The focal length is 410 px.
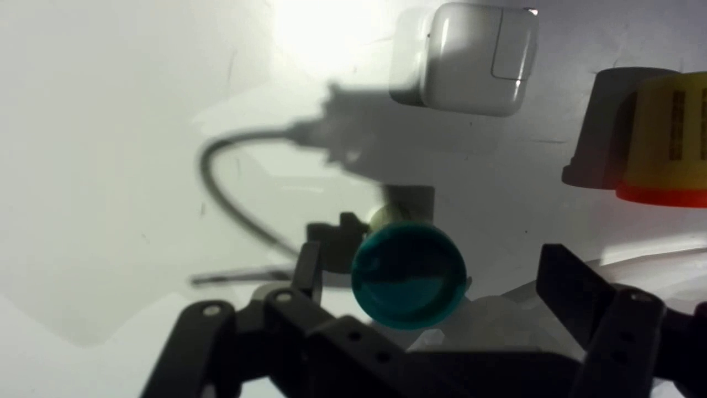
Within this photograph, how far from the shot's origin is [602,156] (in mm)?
213

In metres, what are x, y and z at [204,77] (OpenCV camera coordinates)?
(-0.080, -0.065, 0.213)

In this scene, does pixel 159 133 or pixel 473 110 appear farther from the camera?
pixel 159 133

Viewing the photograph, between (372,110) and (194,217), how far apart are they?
120 millimetres

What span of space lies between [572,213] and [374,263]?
12.2 centimetres

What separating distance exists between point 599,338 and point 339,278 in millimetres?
166

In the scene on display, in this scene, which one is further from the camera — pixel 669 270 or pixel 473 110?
pixel 669 270

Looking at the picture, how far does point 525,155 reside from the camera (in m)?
0.215

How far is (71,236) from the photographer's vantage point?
0.244 meters

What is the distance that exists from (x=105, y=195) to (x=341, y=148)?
0.461 feet

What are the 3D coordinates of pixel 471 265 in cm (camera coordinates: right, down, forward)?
(6.7, 3.7, 23.6)

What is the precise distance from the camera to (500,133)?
0.212 metres

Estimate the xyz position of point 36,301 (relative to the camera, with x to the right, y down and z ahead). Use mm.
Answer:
(-204, 64, 259)

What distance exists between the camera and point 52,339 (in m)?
0.267

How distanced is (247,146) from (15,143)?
0.437ft

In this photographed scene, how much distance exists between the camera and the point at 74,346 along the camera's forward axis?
0.880ft

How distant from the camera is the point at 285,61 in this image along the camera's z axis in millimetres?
208

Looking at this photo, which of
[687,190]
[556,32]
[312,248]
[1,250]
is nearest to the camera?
[312,248]

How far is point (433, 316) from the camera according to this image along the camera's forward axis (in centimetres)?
18.1

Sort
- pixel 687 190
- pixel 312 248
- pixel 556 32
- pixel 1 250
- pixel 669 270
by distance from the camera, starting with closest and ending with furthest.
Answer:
pixel 312 248
pixel 687 190
pixel 556 32
pixel 669 270
pixel 1 250

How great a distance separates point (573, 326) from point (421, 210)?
0.347 feet

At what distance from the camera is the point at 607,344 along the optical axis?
89 mm
